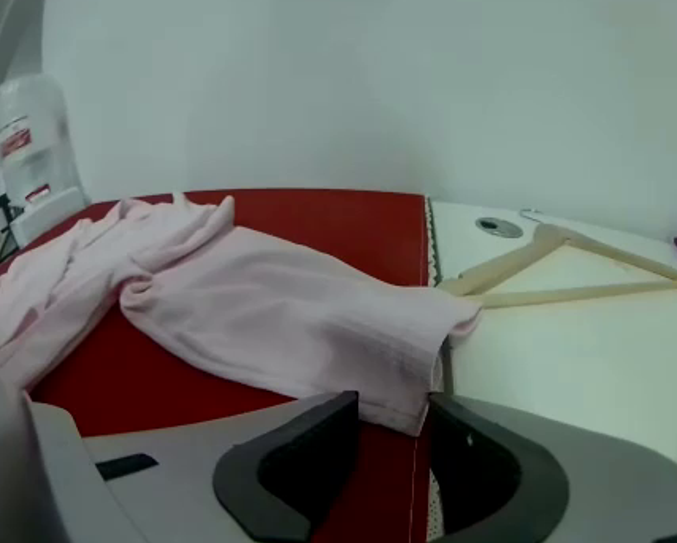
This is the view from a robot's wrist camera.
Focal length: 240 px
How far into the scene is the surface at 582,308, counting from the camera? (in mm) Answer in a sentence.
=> From the lens, the surface at 582,308 is about 131 mm away.
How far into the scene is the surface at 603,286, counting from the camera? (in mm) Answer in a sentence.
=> From the lens, the surface at 603,286 is about 140 mm away.
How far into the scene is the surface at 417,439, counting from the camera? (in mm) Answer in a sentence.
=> From the lens, the surface at 417,439 is about 92 mm away.
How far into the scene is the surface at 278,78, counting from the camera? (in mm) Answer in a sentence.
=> From the lens, the surface at 278,78 is about 379 mm away.
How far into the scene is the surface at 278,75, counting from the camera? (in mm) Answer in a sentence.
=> From the lens, the surface at 278,75 is about 375 mm away.
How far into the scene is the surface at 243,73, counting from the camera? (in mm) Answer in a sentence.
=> From the lens, the surface at 243,73 is about 389 mm away.
